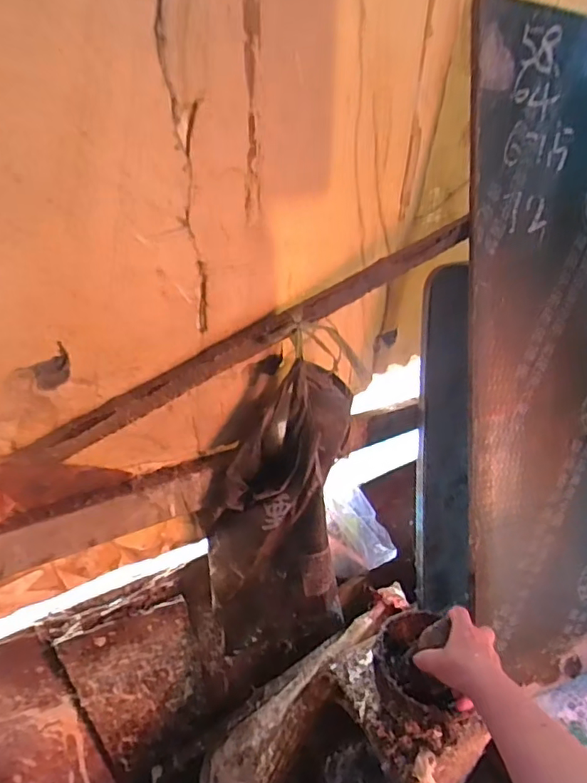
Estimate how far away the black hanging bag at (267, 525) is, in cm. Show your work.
Edge pixels: (294, 359), (277, 645)
Actual size ≈ 35.5 cm
Size in pixels = sqrt((294 - 277)^2 + (645 - 359)^2) = 287 px
Focal length ≈ 540 px
Depth = focal length * actual size / size in pixels = 540 * 35.5 / 287 = 66.8 cm
